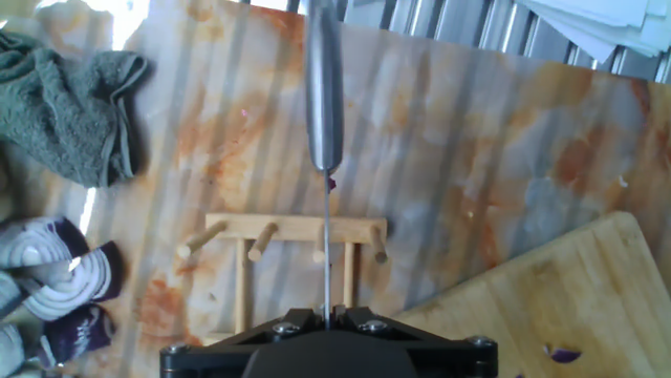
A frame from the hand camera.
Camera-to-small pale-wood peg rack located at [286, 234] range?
416 mm
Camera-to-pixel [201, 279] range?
426 mm
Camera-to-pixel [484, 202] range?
420 mm
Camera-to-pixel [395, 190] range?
418 mm
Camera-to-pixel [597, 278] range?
410 mm
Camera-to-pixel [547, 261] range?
408 mm
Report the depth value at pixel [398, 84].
407 mm
